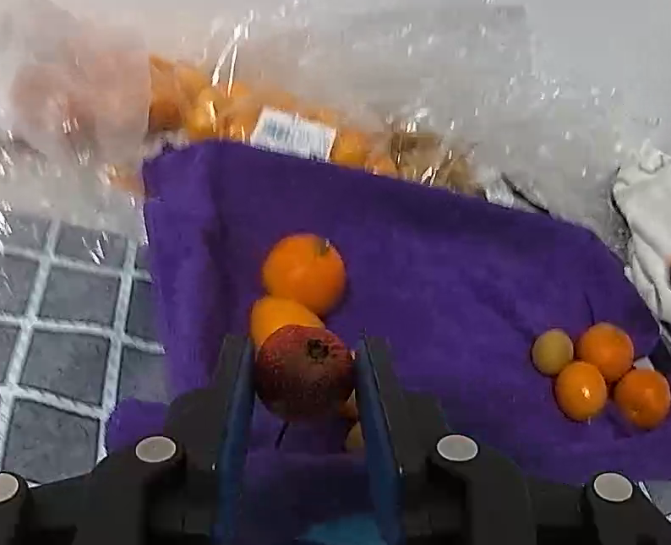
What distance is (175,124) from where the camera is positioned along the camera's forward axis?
361mm

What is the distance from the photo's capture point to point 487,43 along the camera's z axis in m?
0.43

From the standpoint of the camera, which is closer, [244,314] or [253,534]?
[253,534]

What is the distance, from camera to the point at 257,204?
308mm

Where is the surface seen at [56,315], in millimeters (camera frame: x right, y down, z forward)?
(-126, 22, 212)

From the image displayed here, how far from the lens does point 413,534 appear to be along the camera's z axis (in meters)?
0.07

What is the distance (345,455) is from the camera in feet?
0.60

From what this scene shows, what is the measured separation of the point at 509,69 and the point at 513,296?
0.22 metres

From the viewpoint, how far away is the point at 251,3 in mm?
353

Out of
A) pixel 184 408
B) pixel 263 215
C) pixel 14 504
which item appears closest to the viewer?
pixel 14 504

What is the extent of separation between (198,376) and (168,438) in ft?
0.35

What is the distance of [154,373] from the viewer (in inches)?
8.53

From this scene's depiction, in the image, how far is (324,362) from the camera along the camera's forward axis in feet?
0.38

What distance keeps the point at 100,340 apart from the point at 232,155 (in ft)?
0.47

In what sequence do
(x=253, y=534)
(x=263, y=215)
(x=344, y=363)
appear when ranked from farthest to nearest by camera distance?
(x=263, y=215) → (x=253, y=534) → (x=344, y=363)

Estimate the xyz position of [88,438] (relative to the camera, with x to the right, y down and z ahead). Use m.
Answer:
(-0.096, 0.068, 0.182)

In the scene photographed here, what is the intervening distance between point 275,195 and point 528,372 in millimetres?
191

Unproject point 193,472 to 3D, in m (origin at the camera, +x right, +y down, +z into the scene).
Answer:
(-0.022, 0.032, 0.077)

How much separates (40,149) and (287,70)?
0.20m

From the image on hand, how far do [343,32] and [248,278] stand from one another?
0.23 meters

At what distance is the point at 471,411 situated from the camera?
0.26 meters

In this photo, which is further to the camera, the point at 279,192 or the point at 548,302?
the point at 548,302
